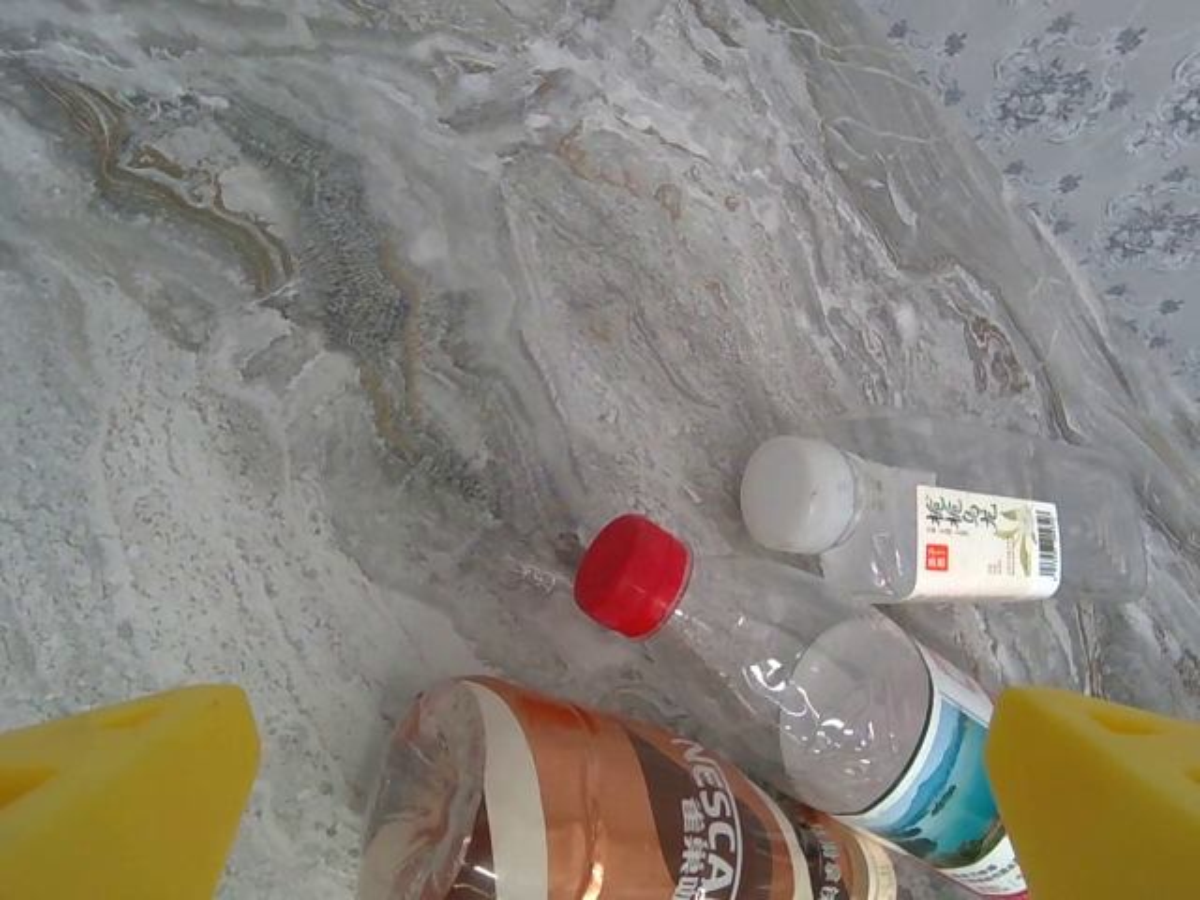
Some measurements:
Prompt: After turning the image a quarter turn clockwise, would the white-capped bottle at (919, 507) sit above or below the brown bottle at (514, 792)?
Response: Below.

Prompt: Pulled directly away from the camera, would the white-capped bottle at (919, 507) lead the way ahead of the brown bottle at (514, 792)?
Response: Yes.

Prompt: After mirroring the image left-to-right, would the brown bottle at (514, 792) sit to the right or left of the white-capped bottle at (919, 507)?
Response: Right.

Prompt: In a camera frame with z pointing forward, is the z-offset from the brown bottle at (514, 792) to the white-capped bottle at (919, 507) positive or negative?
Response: Positive.

